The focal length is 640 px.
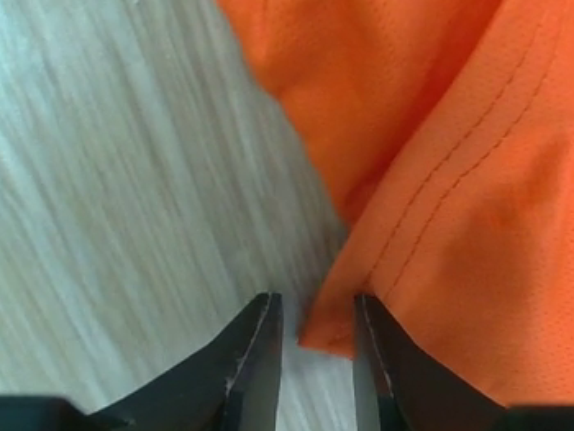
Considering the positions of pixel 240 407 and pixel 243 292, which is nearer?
pixel 240 407

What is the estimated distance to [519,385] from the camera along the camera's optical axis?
5.58 inches

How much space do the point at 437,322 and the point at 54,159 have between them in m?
0.087

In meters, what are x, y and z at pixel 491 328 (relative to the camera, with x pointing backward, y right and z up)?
(-0.138, 0.045, -0.025)

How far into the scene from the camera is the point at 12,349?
13.8 cm

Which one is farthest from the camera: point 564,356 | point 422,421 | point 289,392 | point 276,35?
point 289,392

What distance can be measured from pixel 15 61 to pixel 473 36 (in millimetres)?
83

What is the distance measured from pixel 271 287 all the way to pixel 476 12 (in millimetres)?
75

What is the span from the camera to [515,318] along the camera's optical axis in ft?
0.442

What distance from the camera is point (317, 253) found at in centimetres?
15.0

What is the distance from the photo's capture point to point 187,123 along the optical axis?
0.132 meters

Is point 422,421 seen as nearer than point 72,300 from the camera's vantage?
Yes

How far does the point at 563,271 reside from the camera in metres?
0.132

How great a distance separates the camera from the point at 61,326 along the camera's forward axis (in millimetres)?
139

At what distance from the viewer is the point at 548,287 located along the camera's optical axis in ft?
0.431

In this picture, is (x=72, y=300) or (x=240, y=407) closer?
(x=240, y=407)

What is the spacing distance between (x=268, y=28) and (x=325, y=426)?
10.5 centimetres

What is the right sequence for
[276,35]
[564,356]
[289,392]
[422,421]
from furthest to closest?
[289,392] → [564,356] → [276,35] → [422,421]

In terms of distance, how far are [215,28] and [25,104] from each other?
0.039m

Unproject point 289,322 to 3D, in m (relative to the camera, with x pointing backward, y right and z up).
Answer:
(-0.154, 0.001, -0.026)

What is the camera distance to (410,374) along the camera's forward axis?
94 mm

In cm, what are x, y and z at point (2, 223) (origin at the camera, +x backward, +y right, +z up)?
(-12.9, -5.6, -0.2)

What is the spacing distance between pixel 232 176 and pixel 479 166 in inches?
2.02
